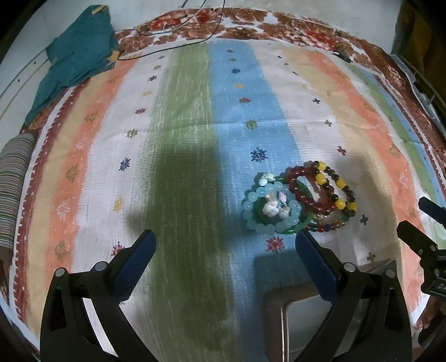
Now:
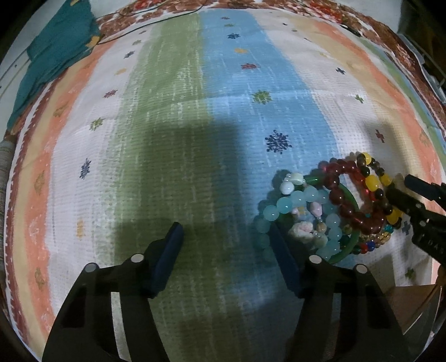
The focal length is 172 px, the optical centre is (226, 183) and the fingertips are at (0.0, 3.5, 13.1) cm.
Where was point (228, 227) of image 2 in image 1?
[224, 203]
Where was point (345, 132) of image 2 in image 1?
[308, 149]
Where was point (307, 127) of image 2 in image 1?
[280, 145]
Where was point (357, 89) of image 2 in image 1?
[328, 115]
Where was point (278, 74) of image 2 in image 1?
[265, 107]
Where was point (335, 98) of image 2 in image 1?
[305, 124]
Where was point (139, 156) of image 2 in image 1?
[167, 159]
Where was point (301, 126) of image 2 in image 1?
[276, 144]
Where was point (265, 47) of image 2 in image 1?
[258, 82]
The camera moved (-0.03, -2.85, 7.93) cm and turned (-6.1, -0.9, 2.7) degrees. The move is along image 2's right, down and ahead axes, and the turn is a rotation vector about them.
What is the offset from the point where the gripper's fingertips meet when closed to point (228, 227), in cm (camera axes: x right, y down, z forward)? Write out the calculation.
Same point in image 1: (224, 203)
Lens distortion: small
With the camera's turn undone = (224, 203) rotated by (6.1, 0.9, -2.7) degrees = (227, 185)
Shift in y = 185 − 227 = -42 px
Pixels from centre = 185 − 183 = 2 px
Depth = (focal length × move down − pixels from centre × move ahead) ÷ shift = (172 × (-2.85) − 2 × 7.93) ÷ (-42) = (-490.2 − 15.86) ÷ (-42) = -506.06 ÷ (-42) = 12.0 cm
Right of the camera = (x − centre x) × depth ÷ focal length = (228 − 226) × 12.0 ÷ 172 = 0.1 cm
Down from the camera = (y − centre y) × depth ÷ focal length = (227 − 183) × 12.0 ÷ 172 = 3.1 cm
From the fingertips = (right, down, depth) − fingertips = (0.1, 3.1, 12.0) − (0.0, 3.5, 13.1) = (0.1, -0.4, -1.1) cm
Would the fingertips close on that exact spot? yes
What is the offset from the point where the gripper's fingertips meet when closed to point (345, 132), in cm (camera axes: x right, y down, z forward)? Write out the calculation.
Same point in image 1: (308, 149)
Lens distortion: too large to triangulate
Depth ≈ 14.1 cm
Right of the camera ≈ 12.4 cm
Down from the camera ≈ -5.3 cm
From the fingertips = (right, down, depth) − fingertips = (12.4, -5.3, 14.1) − (0.0, 3.5, 13.1) = (12.4, -8.8, 1.0) cm
Would the fingertips close on that exact spot? no
